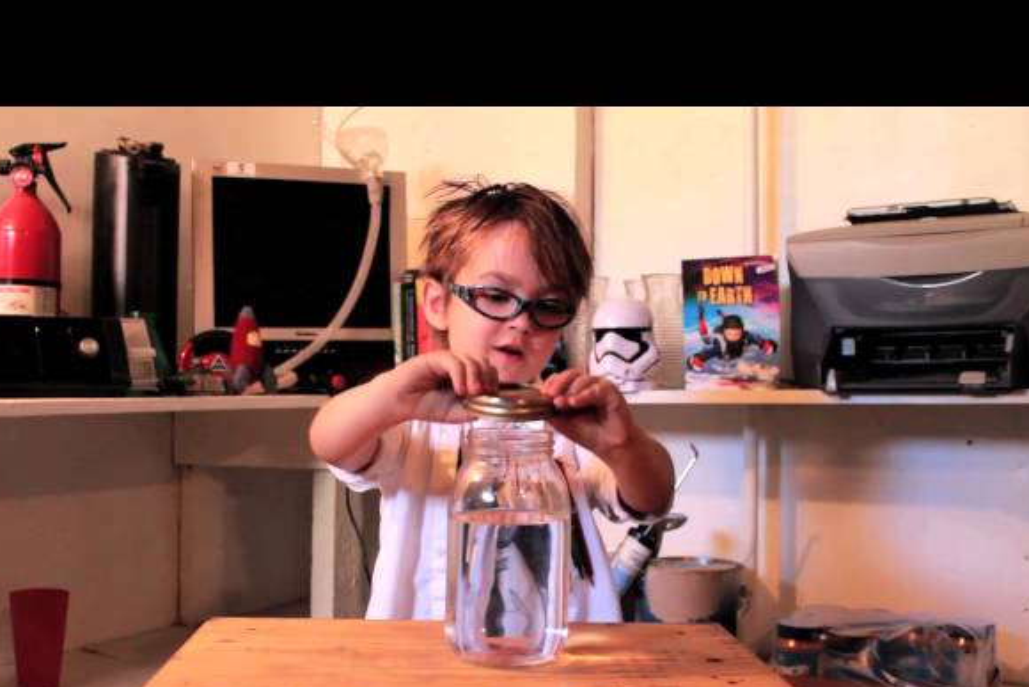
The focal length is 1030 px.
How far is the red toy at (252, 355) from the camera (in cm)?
187.3
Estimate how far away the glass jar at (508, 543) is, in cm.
69.4
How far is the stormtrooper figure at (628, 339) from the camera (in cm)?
186.1
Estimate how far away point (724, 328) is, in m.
1.825
